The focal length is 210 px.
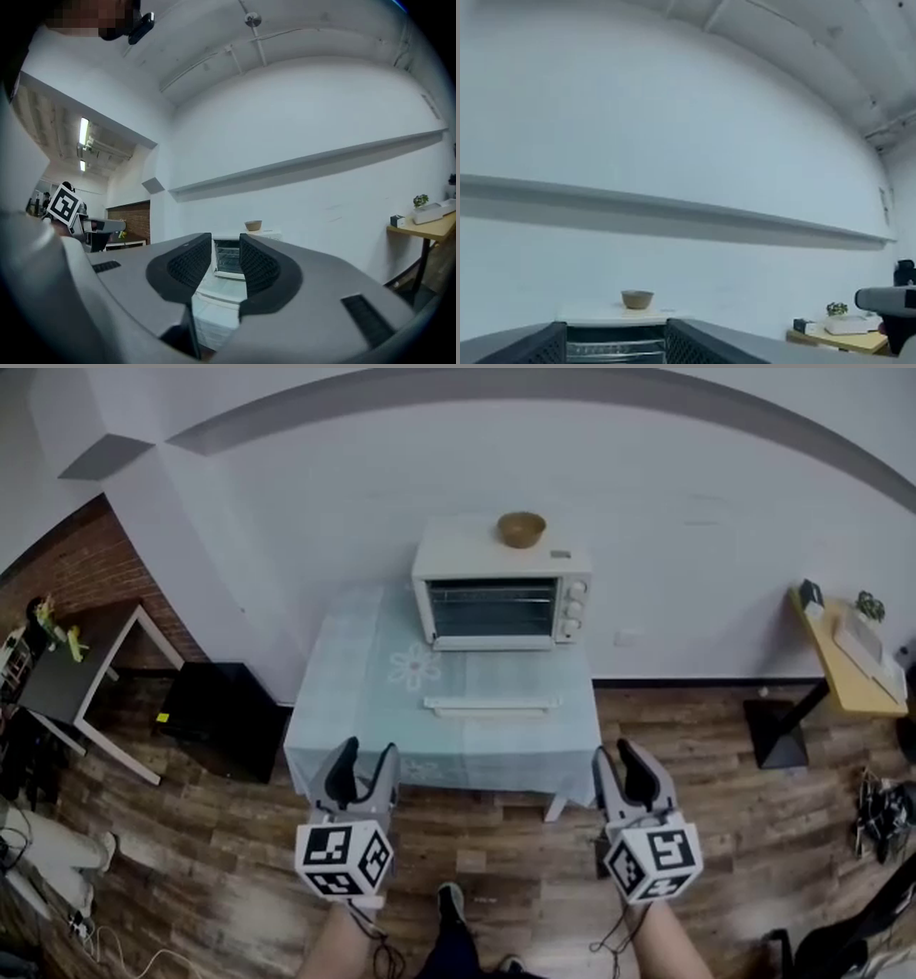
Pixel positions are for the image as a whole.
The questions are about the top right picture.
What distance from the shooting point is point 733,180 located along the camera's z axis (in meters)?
1.17

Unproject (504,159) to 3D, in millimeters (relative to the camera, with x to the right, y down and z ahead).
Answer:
(-695, -113, 629)

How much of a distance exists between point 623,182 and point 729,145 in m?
0.67

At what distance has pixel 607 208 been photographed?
917 millimetres

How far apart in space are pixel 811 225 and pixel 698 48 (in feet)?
4.93

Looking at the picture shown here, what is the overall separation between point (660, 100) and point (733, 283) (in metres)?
1.06

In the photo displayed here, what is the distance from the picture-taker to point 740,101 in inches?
58.83

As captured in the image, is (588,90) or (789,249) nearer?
(588,90)

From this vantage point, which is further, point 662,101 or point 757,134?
point 757,134

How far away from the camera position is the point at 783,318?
4.077 feet

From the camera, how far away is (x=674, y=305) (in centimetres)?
91.4

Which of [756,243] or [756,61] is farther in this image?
[756,61]

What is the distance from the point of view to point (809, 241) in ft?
5.27

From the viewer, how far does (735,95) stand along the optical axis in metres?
1.50

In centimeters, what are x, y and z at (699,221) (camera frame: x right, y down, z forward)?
(6.8, 20.8, 114.5)

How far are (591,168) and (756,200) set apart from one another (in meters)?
0.88

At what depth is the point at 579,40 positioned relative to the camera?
3.412ft

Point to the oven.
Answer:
(613,357)
